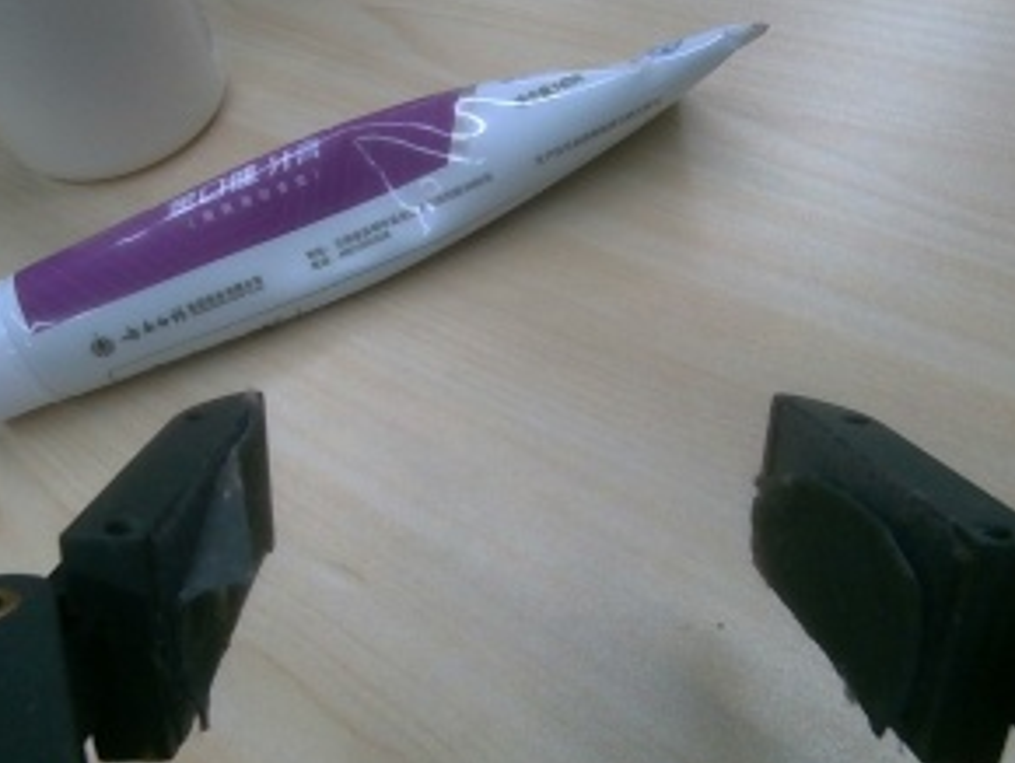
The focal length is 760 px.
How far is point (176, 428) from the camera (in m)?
0.088
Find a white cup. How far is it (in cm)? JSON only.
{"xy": [75, 47], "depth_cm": 18.9}
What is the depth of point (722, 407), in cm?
15.4
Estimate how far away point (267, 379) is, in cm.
17.5
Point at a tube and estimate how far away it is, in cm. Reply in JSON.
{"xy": [344, 204], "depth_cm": 17.0}
